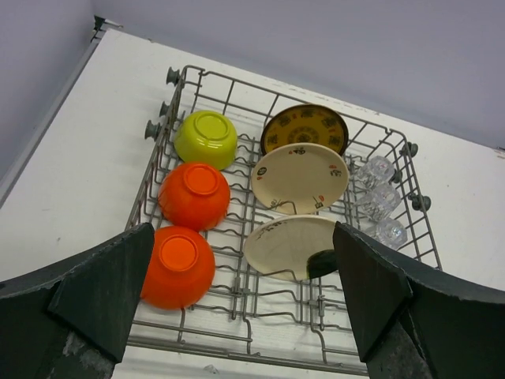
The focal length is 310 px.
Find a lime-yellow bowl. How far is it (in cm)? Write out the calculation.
Position in the image: (206, 137)
Endpoints: (176, 131), (236, 144)
Span in pixels = √((236 − 176)² + (144 − 131)²) = 61 px
Actual span ≈ 9.8 cm
Distance from the camera = focal length × actual span ÷ span in pixels = 310 × 9.8 ÷ 61 = 49.8 cm
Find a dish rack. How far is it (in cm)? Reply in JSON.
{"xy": [256, 317], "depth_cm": 42.5}
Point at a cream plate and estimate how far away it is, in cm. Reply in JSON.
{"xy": [282, 244], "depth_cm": 41.4}
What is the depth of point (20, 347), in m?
0.066
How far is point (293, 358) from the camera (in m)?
0.413
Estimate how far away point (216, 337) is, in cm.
39.6
